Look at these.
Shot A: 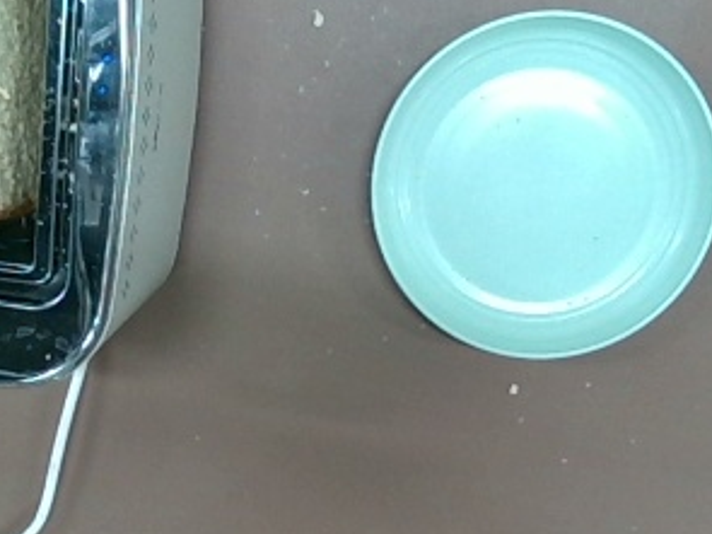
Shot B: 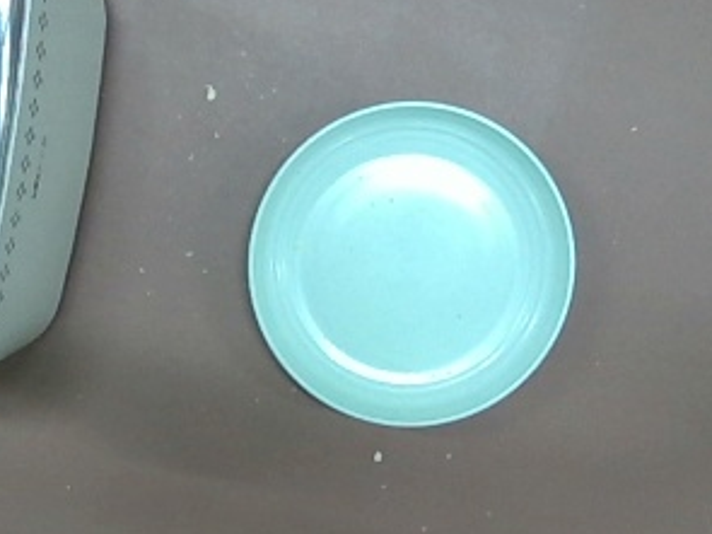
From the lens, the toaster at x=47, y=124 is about 45.5 cm away.
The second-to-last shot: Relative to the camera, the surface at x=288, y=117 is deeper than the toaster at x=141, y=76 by 16.4 cm.
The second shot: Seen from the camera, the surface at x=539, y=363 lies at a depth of 58.2 cm.
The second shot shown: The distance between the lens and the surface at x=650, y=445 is 61.6 cm.
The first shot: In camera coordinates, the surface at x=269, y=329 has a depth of 58.1 cm.
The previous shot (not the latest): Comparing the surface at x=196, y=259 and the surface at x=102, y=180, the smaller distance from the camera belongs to the surface at x=102, y=180.
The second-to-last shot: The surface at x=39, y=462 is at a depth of 59.7 cm.
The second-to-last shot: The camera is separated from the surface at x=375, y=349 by 58.3 cm.
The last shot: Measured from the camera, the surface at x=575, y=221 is 59.9 cm away.
